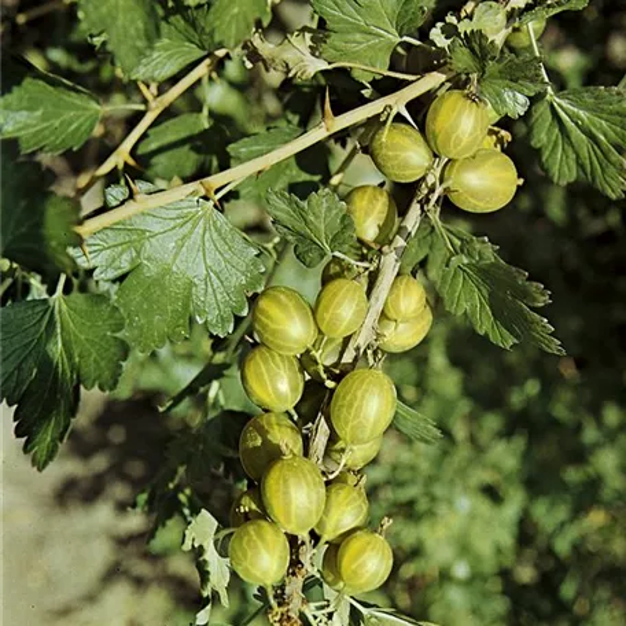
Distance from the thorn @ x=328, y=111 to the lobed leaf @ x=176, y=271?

approx 6.4 cm

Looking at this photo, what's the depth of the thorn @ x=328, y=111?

About 38.1 cm from the camera.

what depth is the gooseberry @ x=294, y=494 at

35.2 cm or so.

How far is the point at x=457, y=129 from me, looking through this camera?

Close to 37.0 cm.

